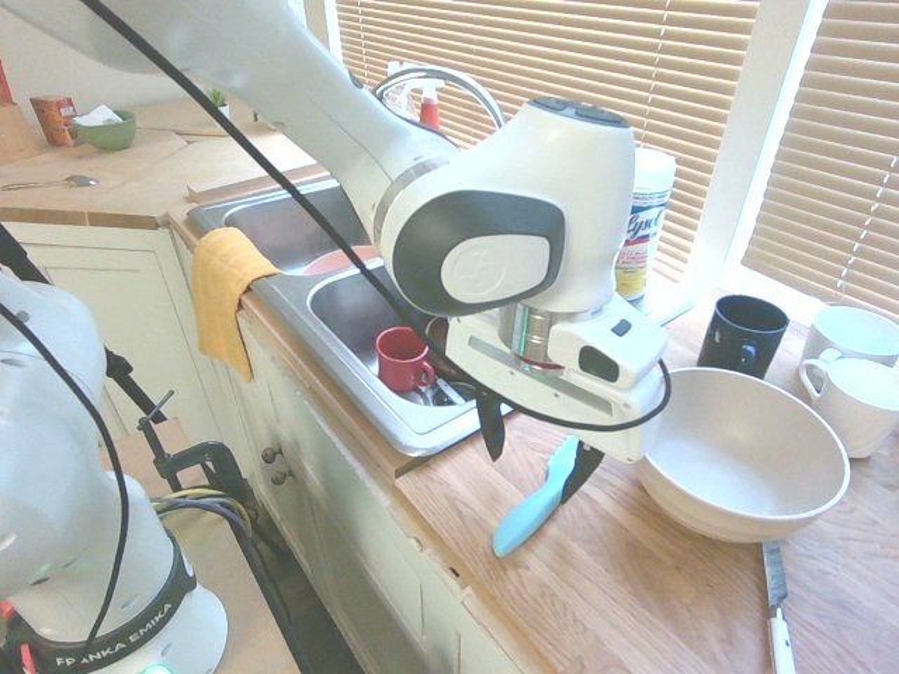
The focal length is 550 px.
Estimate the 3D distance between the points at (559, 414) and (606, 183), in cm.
20.0
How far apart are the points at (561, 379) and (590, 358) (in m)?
0.057
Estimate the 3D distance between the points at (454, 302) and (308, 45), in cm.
18.3
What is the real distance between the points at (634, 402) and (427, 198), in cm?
20.7
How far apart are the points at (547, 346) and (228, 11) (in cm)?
27.9
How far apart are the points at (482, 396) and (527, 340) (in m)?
0.134
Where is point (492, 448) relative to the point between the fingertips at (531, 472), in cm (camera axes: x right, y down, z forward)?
-3.8, -2.2, 0.9
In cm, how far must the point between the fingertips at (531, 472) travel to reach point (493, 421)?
6.6
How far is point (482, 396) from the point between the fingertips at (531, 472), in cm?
9.3
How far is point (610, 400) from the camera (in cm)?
42.3
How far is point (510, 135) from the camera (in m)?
0.339
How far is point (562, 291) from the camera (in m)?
0.385
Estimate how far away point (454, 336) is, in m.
0.512
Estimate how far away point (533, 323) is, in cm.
40.4
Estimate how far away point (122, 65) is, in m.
0.246
